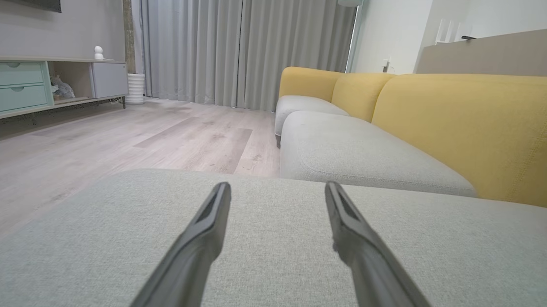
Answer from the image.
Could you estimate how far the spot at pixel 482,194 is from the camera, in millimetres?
707 mm

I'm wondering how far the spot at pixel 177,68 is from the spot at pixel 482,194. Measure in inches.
148.5 in

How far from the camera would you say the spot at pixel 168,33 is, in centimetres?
344.3 cm

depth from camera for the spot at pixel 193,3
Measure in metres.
3.333 m

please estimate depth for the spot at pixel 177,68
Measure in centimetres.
357.3 cm

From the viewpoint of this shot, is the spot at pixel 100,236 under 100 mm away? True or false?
False

